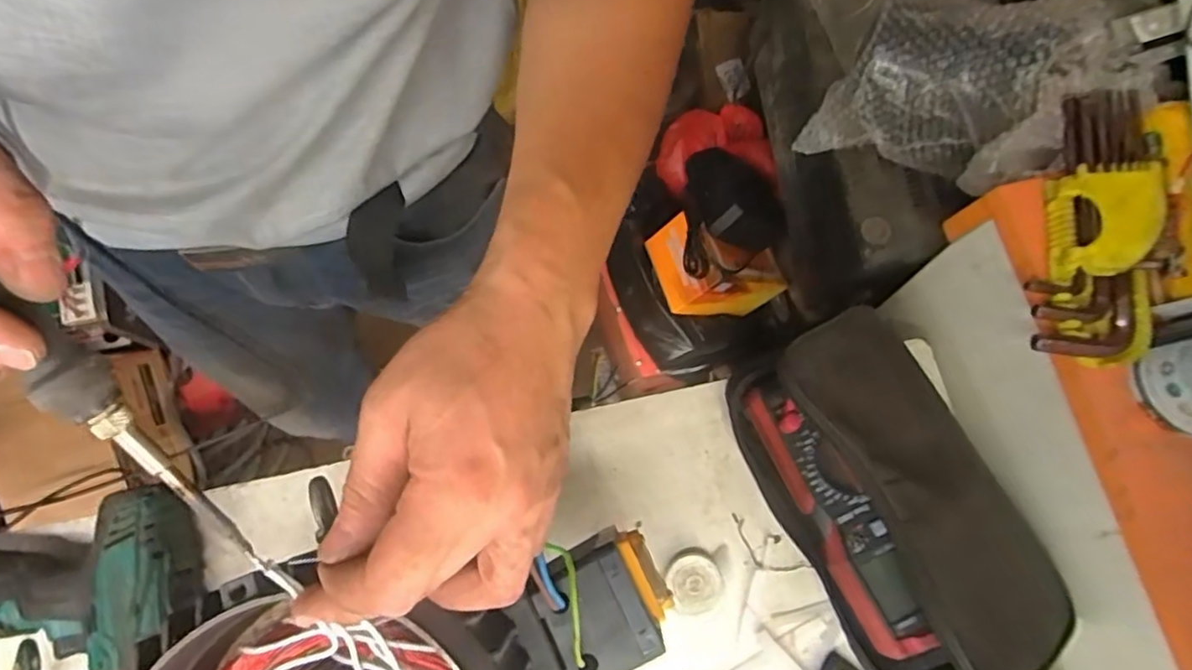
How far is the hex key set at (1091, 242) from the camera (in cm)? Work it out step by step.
Opposite edges: (1127, 90), (1082, 359)
Physical size ≈ 16.1 cm
Apparent size = √((1127 - 1082)² + (359 - 90)²) = 273 px
Focal length ≈ 630 px
Depth = focal length × physical size / apparent size = 630 × 16.1 / 273 = 37.2 cm
